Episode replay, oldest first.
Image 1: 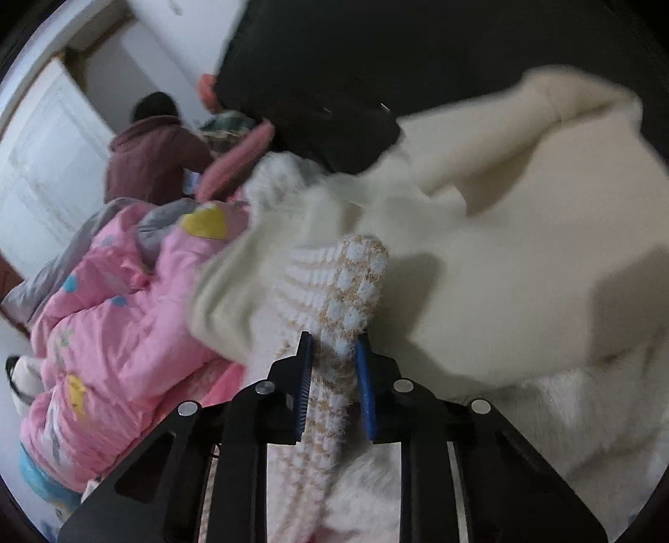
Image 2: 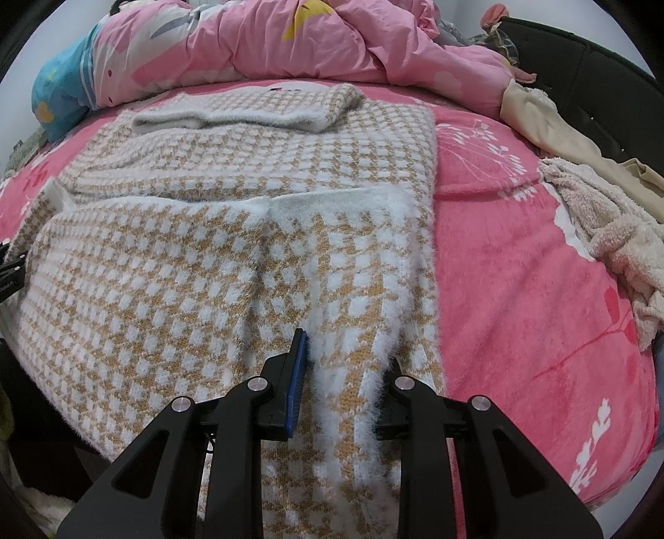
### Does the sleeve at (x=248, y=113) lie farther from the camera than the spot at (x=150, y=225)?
Yes.

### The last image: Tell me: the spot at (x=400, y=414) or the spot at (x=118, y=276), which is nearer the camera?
spot at (x=400, y=414)

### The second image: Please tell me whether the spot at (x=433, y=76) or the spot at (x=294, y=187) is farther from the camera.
spot at (x=433, y=76)

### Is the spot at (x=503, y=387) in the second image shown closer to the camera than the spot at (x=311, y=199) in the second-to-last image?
Yes.

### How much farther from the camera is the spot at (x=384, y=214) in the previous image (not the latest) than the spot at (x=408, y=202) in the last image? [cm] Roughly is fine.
6

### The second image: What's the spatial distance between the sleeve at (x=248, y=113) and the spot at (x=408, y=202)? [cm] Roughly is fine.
17

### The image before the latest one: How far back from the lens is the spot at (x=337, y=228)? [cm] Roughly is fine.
24

